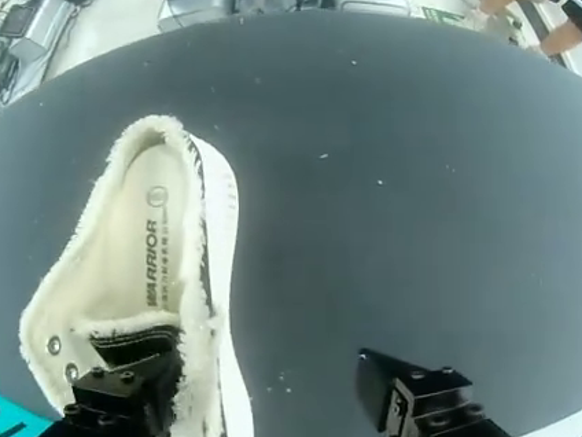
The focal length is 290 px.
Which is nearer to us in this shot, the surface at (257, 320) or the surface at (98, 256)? surface at (98, 256)
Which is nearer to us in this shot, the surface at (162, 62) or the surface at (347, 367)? surface at (347, 367)
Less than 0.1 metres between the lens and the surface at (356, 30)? No.
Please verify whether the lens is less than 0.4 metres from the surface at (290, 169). Yes.
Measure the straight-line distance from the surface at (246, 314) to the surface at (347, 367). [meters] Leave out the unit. 0.074
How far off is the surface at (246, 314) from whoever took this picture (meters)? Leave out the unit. 0.172
